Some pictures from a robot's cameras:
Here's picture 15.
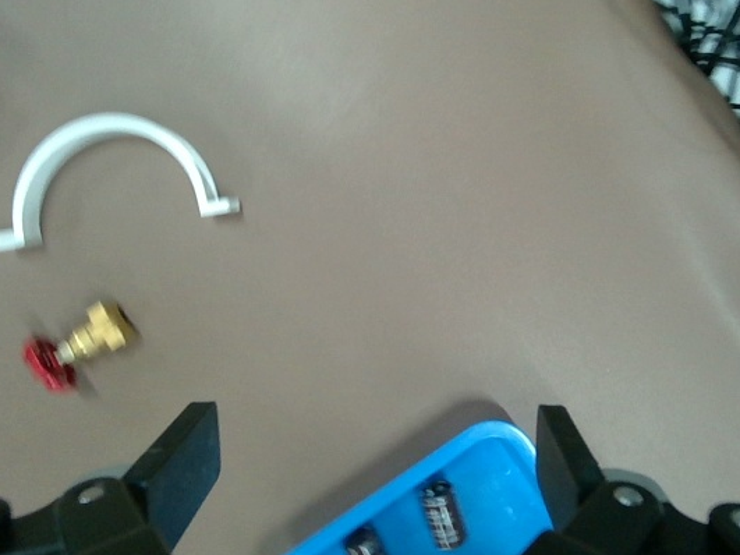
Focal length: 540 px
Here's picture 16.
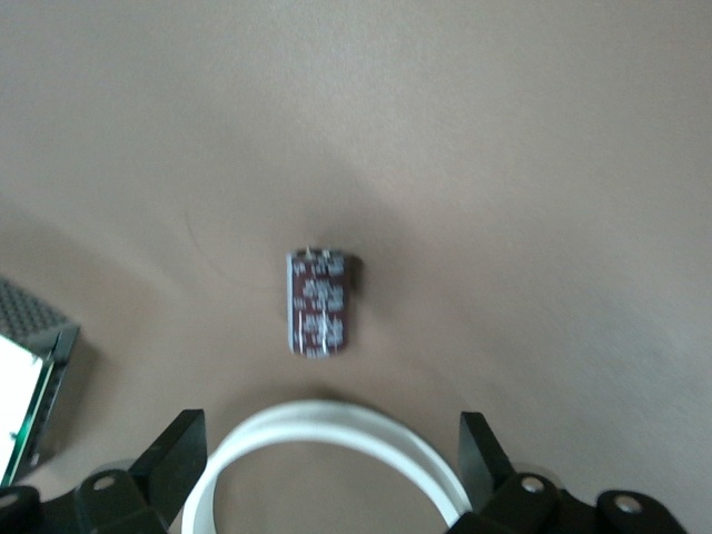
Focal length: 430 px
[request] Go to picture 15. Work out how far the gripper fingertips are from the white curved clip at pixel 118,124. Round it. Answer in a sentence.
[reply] From the end effector fingertips to the white curved clip at pixel 118,124 it is 40 centimeters.
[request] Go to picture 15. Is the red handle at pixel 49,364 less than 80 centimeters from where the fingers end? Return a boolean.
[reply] true
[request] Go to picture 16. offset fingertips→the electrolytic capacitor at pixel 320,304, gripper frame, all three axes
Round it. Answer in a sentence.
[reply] The end effector reaches the electrolytic capacitor at pixel 320,304 with its fingertips after moving 1 centimeter to the left, 4 centimeters up and 3 centimeters forward.
